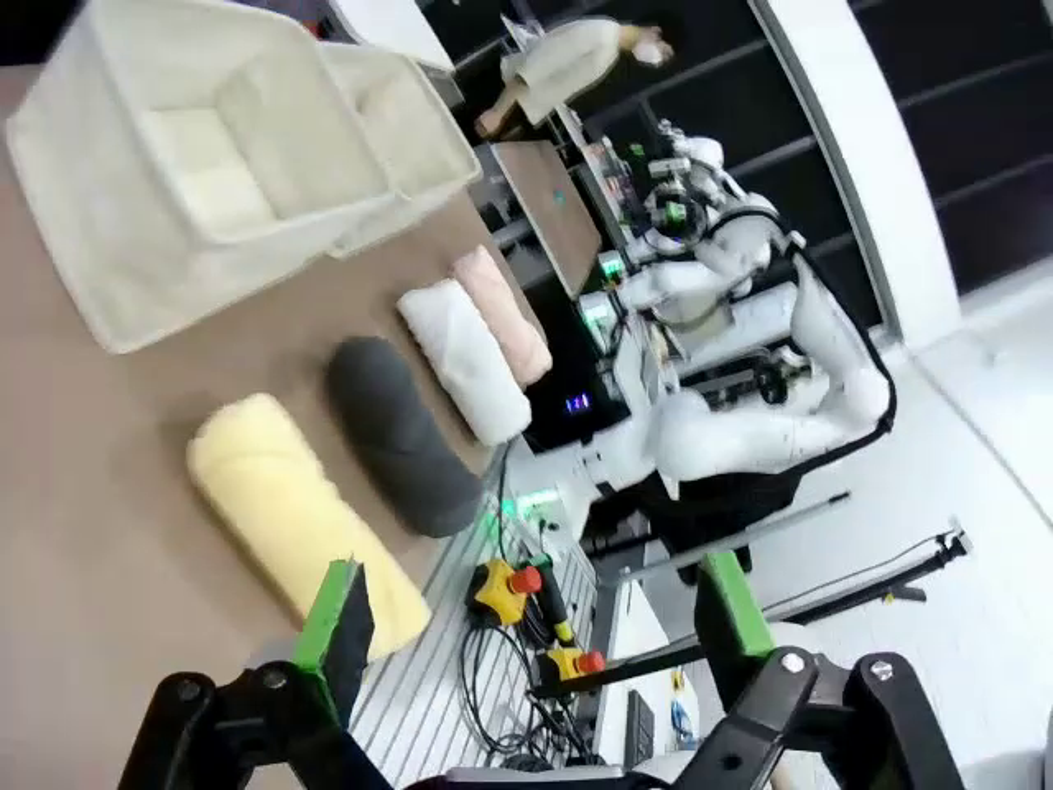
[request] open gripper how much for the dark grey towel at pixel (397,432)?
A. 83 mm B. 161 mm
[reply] A. 83 mm
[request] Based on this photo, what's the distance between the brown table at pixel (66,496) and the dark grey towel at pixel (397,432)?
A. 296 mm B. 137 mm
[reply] A. 296 mm
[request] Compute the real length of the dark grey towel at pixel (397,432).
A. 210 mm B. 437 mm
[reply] A. 210 mm
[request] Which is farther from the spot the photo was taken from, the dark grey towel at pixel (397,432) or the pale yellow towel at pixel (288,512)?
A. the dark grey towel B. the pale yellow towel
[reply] A. the dark grey towel
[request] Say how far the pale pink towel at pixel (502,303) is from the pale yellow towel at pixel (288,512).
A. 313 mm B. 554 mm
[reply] B. 554 mm
